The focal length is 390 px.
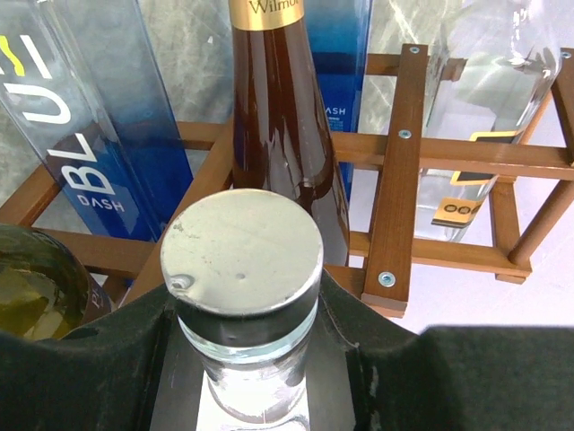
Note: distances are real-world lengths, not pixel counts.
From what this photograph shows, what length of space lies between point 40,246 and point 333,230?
0.153 metres

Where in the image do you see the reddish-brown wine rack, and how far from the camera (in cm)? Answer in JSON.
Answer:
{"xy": [398, 162], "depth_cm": 22.6}

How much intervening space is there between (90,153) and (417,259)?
0.249 metres

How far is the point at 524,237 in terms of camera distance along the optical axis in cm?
29.0

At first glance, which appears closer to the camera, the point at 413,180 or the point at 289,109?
the point at 289,109

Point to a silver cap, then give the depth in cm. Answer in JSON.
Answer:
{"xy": [241, 247], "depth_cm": 8.1}

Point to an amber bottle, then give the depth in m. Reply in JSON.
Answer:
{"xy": [282, 117], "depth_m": 0.179}

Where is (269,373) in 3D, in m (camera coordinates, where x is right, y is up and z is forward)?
(-0.004, -0.039, 0.095)

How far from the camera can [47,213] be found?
236 millimetres

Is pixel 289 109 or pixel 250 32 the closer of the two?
pixel 250 32

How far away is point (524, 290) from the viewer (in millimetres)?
398

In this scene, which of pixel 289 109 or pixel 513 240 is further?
pixel 513 240

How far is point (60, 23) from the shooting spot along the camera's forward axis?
0.480 ft

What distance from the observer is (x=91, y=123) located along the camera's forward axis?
0.587ft

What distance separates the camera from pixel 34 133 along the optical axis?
7.51 inches

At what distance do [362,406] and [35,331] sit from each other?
145 mm

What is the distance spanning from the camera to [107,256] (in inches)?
7.95

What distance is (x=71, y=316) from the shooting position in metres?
0.160

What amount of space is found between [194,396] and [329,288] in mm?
49

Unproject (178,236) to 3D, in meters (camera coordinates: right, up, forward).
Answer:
(-0.024, -0.005, 0.084)
